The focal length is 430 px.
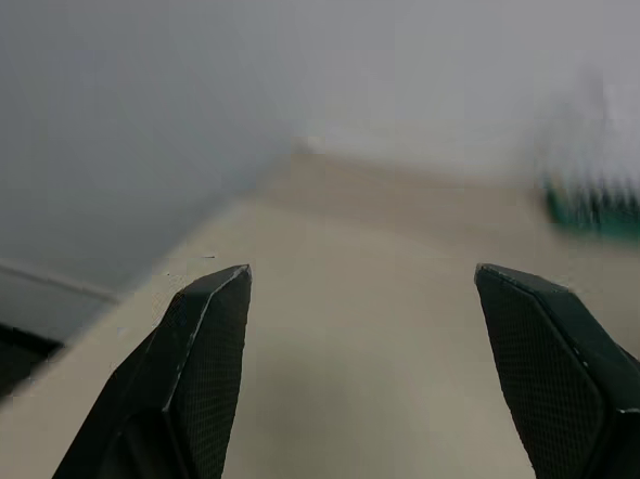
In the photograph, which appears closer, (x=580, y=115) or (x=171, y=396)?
(x=171, y=396)

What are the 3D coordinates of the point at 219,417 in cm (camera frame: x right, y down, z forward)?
(-1.7, 3.1, 7.4)

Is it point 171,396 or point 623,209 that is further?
point 623,209

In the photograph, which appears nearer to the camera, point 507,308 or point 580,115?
point 507,308

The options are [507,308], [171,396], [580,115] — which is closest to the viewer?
[171,396]

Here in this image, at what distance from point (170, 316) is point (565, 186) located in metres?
0.653

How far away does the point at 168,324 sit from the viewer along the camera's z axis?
69 millimetres

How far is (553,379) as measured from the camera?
68 millimetres

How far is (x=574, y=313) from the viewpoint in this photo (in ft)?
0.229

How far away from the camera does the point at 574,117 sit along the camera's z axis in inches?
21.88

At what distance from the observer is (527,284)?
0.080m

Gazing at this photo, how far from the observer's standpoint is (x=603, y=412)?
5.7cm

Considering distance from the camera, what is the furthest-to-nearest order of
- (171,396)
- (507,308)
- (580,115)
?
(580,115), (507,308), (171,396)

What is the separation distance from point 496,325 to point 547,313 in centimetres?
2.3

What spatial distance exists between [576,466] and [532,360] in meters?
0.018

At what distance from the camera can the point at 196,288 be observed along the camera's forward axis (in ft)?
0.259

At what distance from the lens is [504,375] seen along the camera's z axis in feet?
0.287

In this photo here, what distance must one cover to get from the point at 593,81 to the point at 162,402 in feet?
2.097

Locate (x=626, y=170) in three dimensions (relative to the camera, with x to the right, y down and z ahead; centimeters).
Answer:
(41.2, -9.3, 56.4)

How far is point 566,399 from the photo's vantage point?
64 mm

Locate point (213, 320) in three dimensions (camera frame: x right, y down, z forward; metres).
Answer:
(-0.018, 0.014, 0.074)

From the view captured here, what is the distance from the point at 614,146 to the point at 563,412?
2.037 ft
